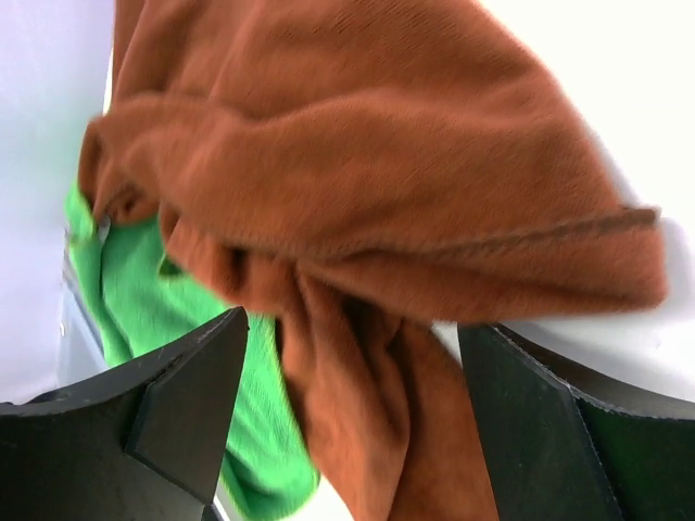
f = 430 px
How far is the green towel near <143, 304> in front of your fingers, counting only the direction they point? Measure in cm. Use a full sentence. The green towel near <143, 304> lies ahead of the gripper tips, along the gripper axis, by 5.9cm.
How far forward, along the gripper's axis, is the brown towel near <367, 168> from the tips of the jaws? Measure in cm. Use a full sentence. The gripper's remaining advance to be level with the brown towel near <367, 168> is 2.7cm.
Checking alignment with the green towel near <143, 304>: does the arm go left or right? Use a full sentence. To line up with the green towel near <143, 304>, the gripper must shift left.
